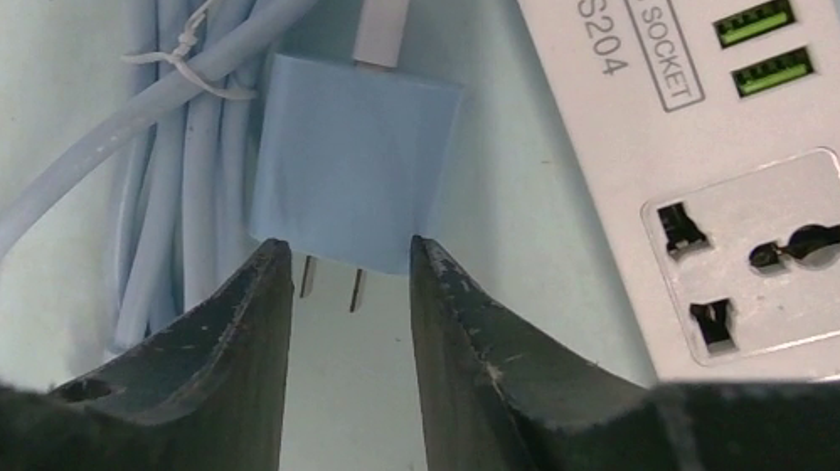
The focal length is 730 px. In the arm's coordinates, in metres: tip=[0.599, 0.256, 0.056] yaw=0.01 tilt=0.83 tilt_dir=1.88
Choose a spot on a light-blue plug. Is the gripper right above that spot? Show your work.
Light-blue plug: at (359, 125)
Where the gripper would land: (350, 254)
Error right in the image ≈ 0.006 m
Error up in the image ≈ 0.027 m
Image right, in the arm's axes = (cos(yaw), sin(yaw)) = (cos(0.01), sin(0.01)) = (1.000, 0.010)
Image up, in the arm's axes = (-sin(yaw), cos(yaw)) = (-0.010, 1.000)
Move = error right × image right + error up × image up = 0.006 × (1.000, 0.010) + 0.027 × (-0.010, 1.000) = (0.006, 0.027) m
Goal = tip + move = (0.599, 0.256) + (0.006, 0.027) = (0.605, 0.283) m
Length of the move = √(0.006² + 0.027²) = 0.028 m
Lined up (within 0.02 m)? 0.028 ≥ 0.02, so no
